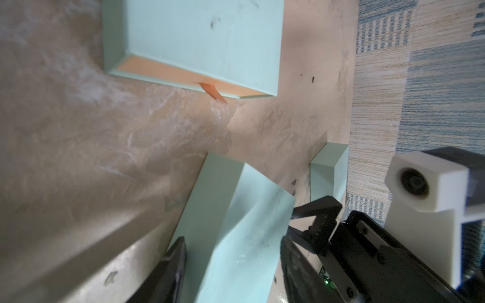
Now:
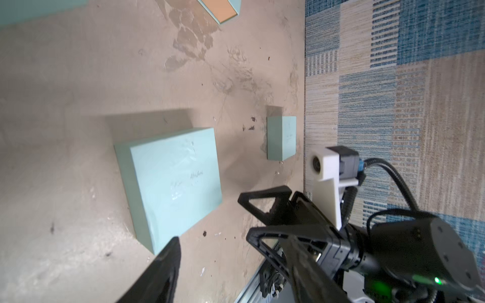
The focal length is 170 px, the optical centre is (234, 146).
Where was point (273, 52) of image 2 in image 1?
[318, 63]
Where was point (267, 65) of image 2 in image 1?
[310, 92]
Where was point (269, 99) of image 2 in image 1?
[312, 137]
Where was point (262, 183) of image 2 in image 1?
hidden
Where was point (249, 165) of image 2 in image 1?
hidden
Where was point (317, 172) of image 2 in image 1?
moved
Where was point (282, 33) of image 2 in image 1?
[330, 19]
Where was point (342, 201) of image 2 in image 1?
moved
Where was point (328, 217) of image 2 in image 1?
moved
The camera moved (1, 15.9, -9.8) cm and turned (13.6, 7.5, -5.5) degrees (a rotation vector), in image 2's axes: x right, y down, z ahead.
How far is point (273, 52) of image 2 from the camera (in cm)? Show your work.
Match in image 1: (318, 63)
Lens distortion: small, but non-square pixels can throw off triangulation
Depth ~ 38.3 cm
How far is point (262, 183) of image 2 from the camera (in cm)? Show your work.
Match in image 1: hidden, so can't triangulate
Depth ~ 36.8 cm
